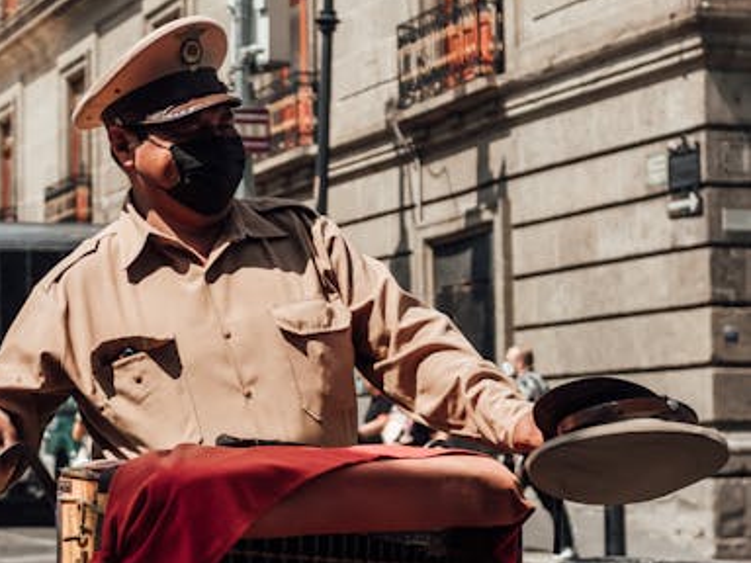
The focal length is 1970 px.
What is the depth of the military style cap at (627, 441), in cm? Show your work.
Endpoints: (534, 421), (729, 450)
True size ≈ 28.9 cm
Size in pixels = √((729 - 534)² + (450 - 421)²) = 197 px
Depth = focal length · true size / size in pixels = 1970 · 28.9 / 197 = 289.0 cm
